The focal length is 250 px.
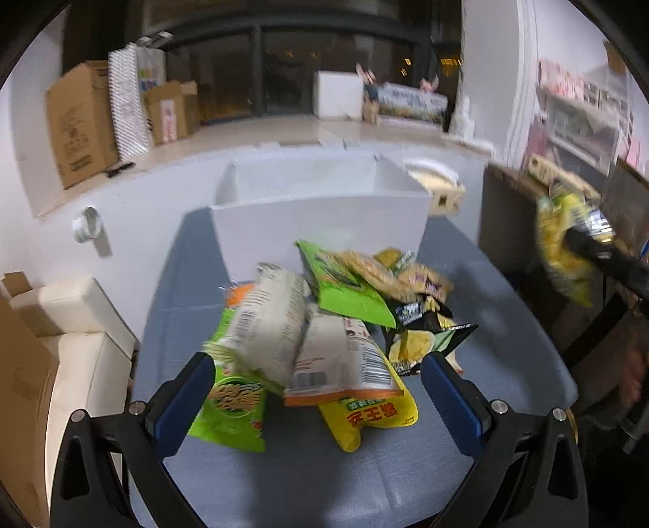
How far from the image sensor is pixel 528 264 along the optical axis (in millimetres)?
1007

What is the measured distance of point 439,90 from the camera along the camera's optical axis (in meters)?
0.705

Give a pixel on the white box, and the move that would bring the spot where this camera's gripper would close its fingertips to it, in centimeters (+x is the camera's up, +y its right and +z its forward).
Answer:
[321, 219], offset (10.9, 0.1, 16.8)

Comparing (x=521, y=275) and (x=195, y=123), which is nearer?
(x=195, y=123)

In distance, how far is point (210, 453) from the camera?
0.176 m

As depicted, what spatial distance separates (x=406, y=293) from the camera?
266mm

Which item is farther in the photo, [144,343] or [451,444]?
[144,343]

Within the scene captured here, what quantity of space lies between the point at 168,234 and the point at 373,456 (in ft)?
2.013

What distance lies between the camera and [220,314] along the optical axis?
29.9 cm

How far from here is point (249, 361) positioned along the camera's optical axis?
165 mm

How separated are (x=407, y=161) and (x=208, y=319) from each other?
0.465 meters

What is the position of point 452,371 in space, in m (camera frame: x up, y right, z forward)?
(-0.037, 0.055, 0.088)

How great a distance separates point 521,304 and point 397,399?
0.295 m

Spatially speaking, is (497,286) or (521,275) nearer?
(497,286)

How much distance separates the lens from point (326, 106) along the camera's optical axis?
0.719 meters

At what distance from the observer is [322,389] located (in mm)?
155

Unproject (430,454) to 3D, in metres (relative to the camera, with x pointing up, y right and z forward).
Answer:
(-0.165, 0.105, 0.179)

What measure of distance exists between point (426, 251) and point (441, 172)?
7.31 inches
